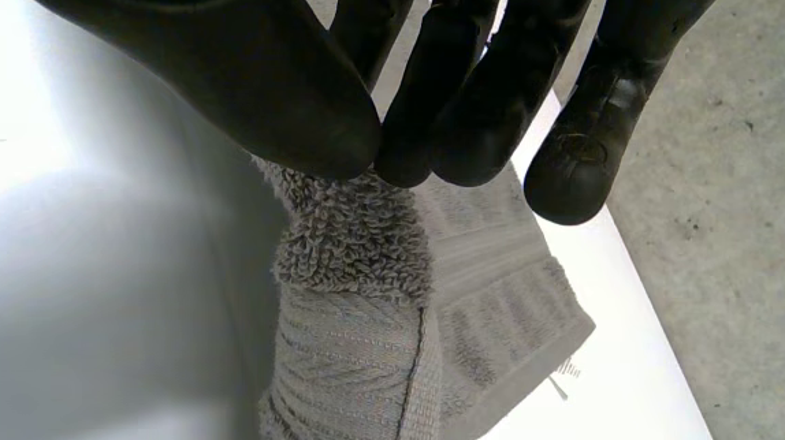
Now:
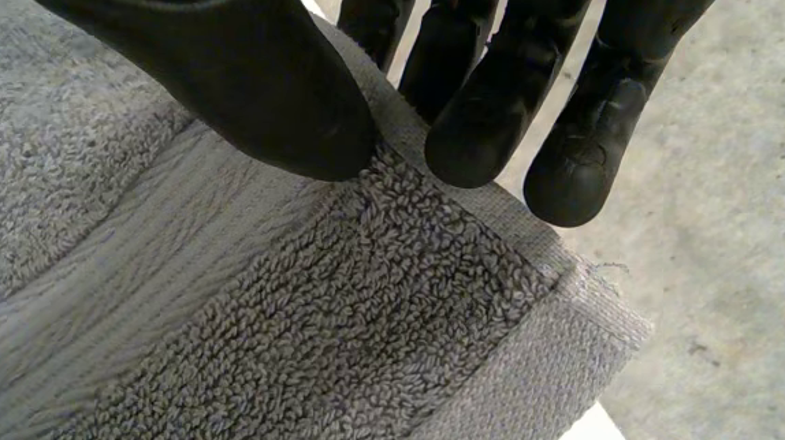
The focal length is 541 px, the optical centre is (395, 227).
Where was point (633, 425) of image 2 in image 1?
out of view
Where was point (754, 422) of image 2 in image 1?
out of view
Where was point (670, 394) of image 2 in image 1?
[778, 432]
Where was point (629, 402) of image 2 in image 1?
[735, 429]
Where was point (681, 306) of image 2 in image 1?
out of view
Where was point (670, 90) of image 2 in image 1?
out of view
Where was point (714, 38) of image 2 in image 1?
out of view
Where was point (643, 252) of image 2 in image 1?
[784, 302]
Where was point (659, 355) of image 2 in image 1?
[776, 397]
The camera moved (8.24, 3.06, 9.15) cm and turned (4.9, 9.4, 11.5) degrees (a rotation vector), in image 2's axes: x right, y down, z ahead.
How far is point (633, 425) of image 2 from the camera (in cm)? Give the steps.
In image 1: out of view, so can't triangulate
Depth ≈ 51.8 cm
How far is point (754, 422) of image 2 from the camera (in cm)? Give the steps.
In image 1: out of view, so can't triangulate
Depth ≈ 46.8 cm
